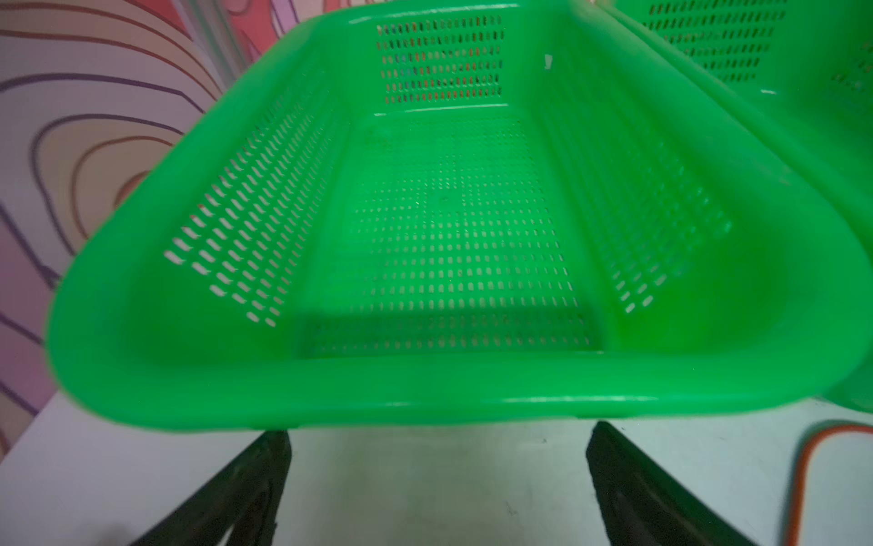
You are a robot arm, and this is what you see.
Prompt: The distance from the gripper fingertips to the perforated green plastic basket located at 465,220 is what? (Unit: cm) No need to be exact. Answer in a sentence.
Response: From the end effector fingertips to the perforated green plastic basket located at 465,220 it is 17 cm.

